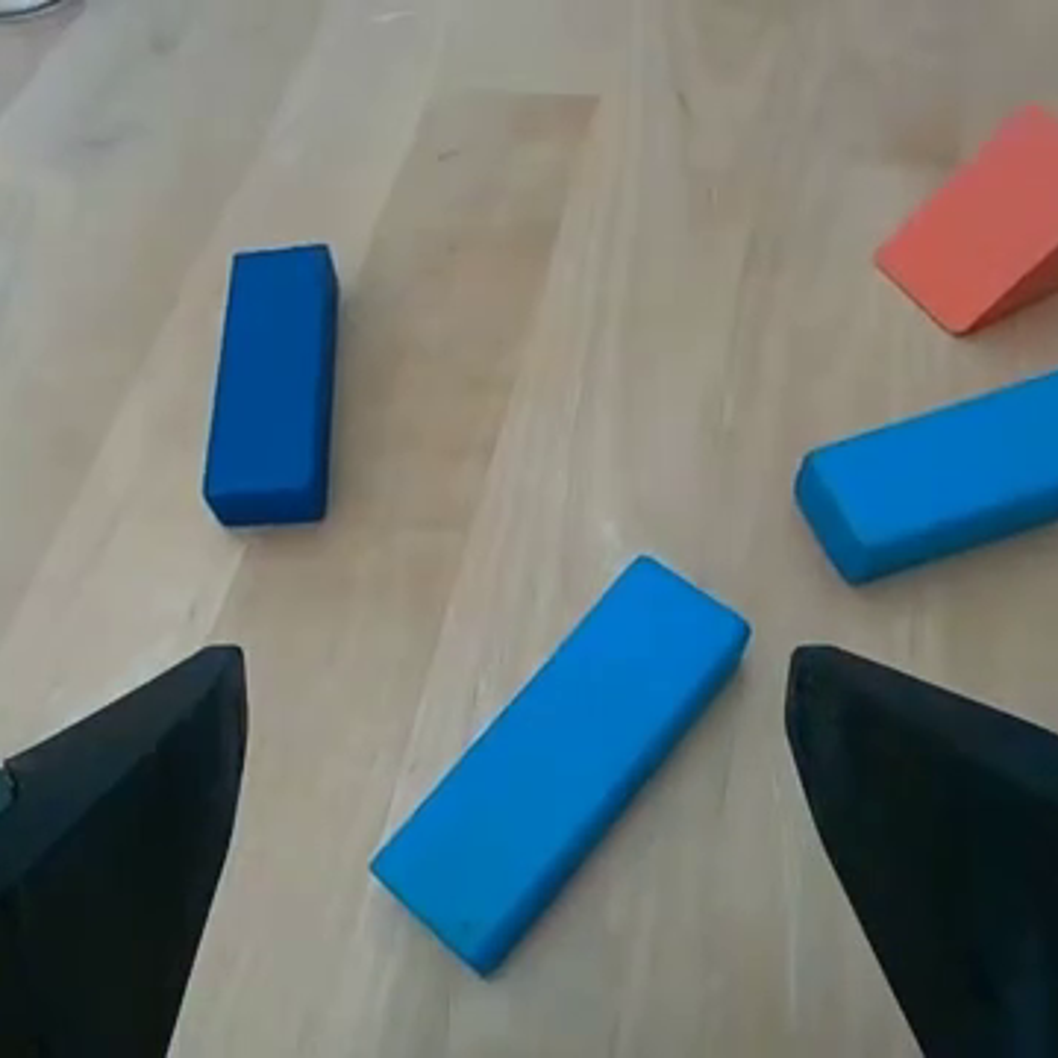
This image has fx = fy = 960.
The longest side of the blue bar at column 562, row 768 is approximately 75 mm.
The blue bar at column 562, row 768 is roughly 26 mm across.
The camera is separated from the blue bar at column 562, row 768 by 161 mm.
